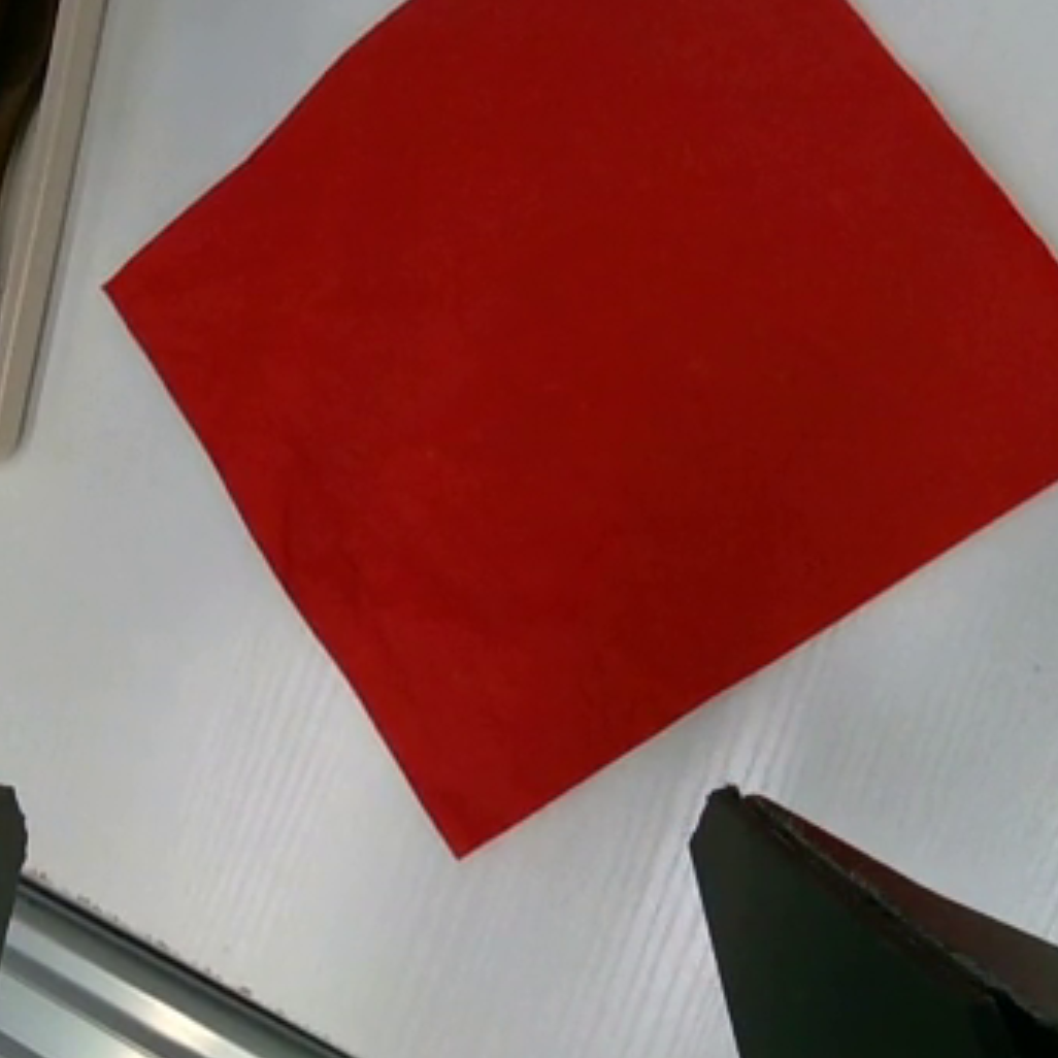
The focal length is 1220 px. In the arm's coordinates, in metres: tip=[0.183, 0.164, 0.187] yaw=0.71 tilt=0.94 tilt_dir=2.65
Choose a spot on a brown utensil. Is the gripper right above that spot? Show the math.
Brown utensil: pixel (20, 44)
Going straight down, the gripper lands at: (667, 723)
Error right in the picture ~ -0.193 m
Error up in the picture ~ 0.199 m
Picture right, in the arm's axes = (cos(yaw), sin(yaw)) = (cos(0.71), sin(0.71)) = (0.758, 0.652)
Picture up, in the arm's axes = (-sin(yaw), cos(yaw)) = (-0.652, 0.758)
Move = error right * picture right + error up * picture up = -0.193 * (0.758, 0.652) + 0.199 * (-0.652, 0.758) = (-0.276, 0.025) m
Goal = tip + move = (0.183, 0.164) + (-0.276, 0.025) = (-0.093, 0.189) m
Length of the move = sqrt((-0.276)**2 + 0.025**2) = 0.277 m
Lined up (within 0.02 m)? 0.277 >= 0.02, so no
